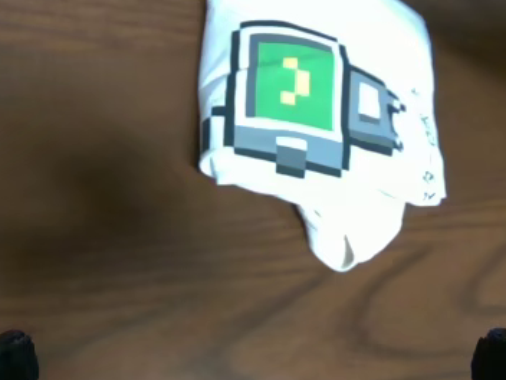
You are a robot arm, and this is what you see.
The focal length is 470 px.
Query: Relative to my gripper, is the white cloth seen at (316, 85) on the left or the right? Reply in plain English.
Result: That's right.
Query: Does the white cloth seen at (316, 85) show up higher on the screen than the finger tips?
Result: Yes.
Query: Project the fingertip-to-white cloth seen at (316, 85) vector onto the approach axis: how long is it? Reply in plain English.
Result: The white cloth seen at (316, 85): 23.3 cm.
